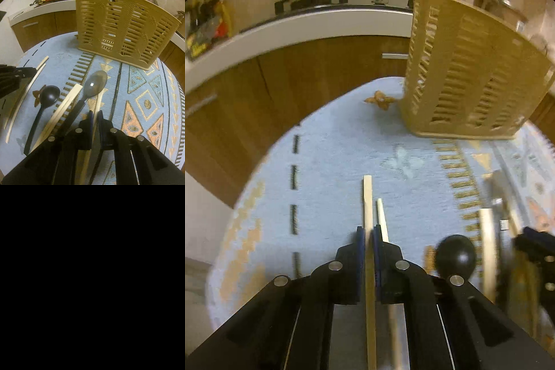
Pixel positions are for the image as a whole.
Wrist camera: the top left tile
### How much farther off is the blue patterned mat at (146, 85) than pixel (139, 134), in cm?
4.0 centimetres

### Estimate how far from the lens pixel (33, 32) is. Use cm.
34.1 centimetres

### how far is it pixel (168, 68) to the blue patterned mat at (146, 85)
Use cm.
41.2 centimetres

